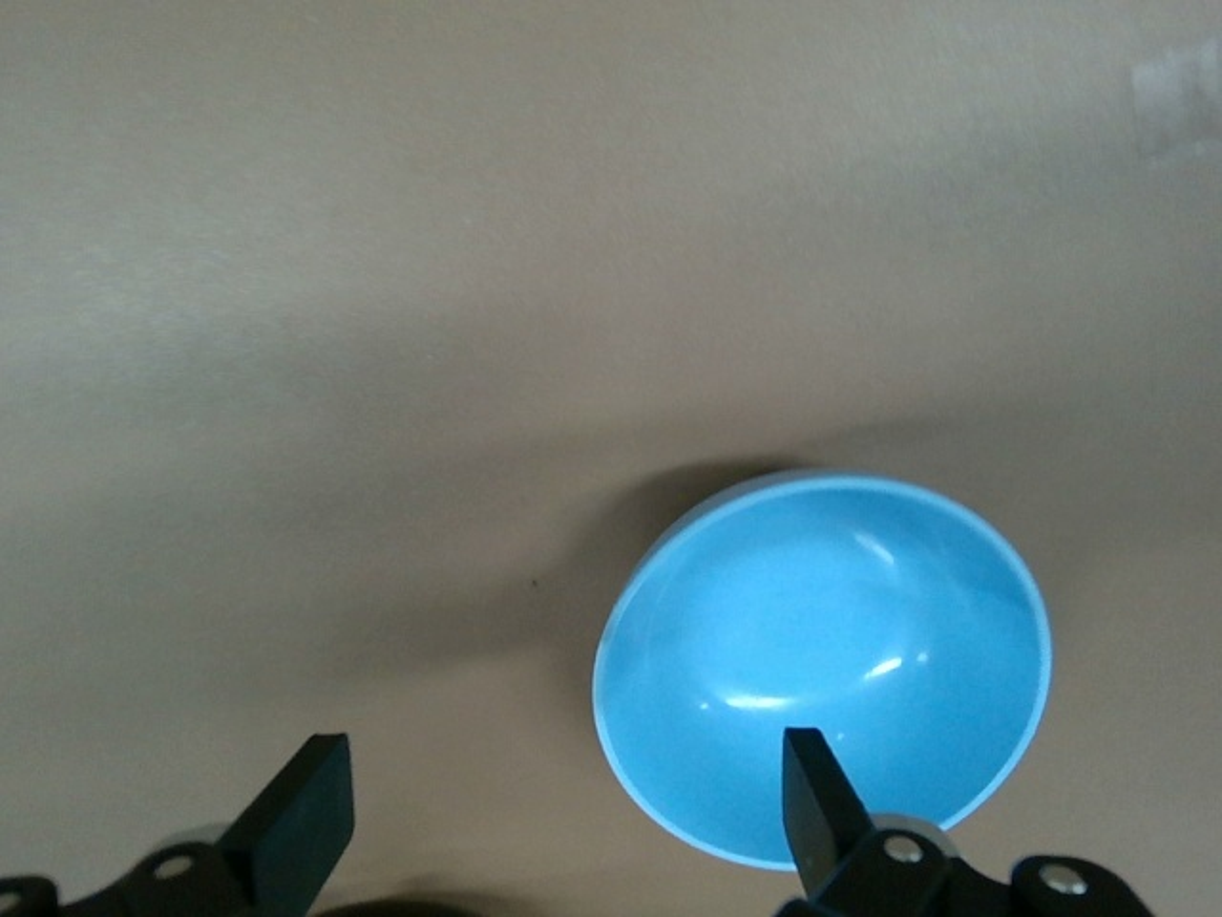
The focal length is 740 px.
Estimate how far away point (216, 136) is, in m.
0.220
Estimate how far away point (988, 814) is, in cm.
29.7
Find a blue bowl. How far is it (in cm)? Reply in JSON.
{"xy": [854, 606], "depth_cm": 25.6}
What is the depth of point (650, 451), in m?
0.250
